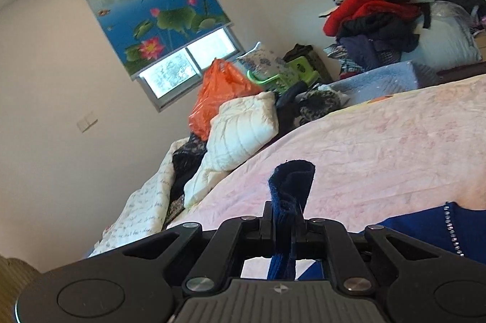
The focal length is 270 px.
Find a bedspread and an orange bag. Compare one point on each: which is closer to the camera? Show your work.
Bedspread: pixel (481, 142), depth: about 36.5 cm
Orange bag: pixel (224, 82), depth: about 126.4 cm
Depths: 36.5 < 126.4
Closer to the camera: bedspread
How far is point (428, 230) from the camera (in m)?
0.30
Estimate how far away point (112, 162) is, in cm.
191.1
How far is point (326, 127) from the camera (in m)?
0.78
